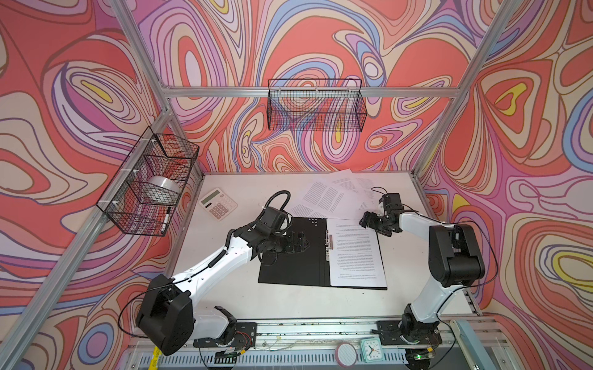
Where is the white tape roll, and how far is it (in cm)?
(163, 184), 75.0 cm
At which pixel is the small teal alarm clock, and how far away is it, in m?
(372, 349), 0.705 m
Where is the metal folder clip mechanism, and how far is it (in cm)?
(329, 237), 96.8 cm
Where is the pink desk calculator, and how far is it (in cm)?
(216, 202), 107.9 cm
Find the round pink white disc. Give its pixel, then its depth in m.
(346, 354), 0.679 m
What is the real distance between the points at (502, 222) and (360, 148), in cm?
64.9
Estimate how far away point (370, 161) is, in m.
1.24
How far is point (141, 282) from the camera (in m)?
0.80
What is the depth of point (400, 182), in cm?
121.8
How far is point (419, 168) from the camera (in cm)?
124.1
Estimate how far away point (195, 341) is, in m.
0.73
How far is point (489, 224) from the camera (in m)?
0.79
